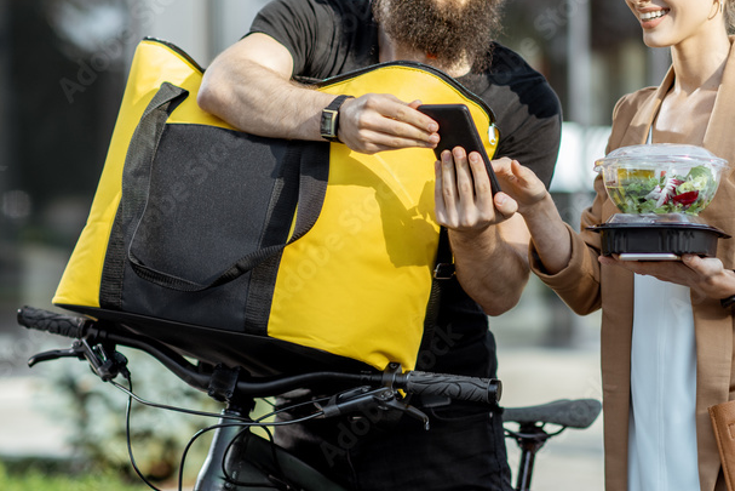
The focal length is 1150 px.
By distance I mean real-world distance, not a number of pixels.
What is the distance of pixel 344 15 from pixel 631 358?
93 cm

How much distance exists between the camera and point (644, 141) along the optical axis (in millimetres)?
2217

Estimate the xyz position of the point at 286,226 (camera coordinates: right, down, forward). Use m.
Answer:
(-0.13, -0.03, 1.93)

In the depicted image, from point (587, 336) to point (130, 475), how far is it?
5.53 meters

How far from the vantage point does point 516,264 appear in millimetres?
2259

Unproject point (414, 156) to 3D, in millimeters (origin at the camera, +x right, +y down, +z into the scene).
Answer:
(82, -154, 2000)

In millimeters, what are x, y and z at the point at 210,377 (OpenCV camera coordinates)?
(-287, 241, 2129)

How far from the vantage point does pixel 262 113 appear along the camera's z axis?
1.99 metres

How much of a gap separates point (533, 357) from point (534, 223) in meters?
8.09

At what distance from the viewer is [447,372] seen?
7.77 feet

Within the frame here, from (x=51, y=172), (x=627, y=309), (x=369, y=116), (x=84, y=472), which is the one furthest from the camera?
(x=51, y=172)

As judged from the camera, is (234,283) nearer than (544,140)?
Yes

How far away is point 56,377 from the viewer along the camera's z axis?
249 inches

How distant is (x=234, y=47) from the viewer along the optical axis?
7.13 feet

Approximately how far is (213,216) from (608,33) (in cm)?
920

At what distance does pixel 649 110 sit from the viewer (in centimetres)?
227

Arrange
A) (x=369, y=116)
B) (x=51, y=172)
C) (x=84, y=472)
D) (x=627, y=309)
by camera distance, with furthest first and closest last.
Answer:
(x=51, y=172) → (x=84, y=472) → (x=627, y=309) → (x=369, y=116)

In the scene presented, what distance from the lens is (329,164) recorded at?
197 cm

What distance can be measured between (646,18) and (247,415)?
105 centimetres

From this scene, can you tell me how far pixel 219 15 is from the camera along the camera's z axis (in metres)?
9.24

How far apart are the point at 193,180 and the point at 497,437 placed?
863 millimetres

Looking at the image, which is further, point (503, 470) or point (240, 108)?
point (503, 470)

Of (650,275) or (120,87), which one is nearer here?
(650,275)
